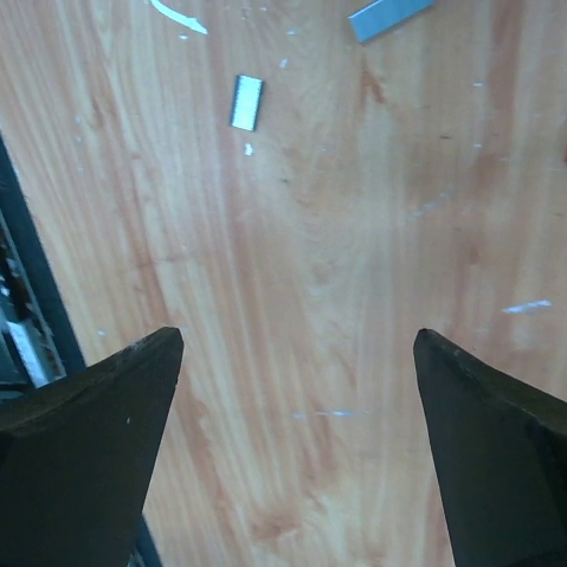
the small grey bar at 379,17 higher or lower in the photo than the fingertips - Higher
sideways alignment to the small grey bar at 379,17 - Right by 3.5 centimetres
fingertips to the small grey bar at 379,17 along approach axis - 14.4 centimetres
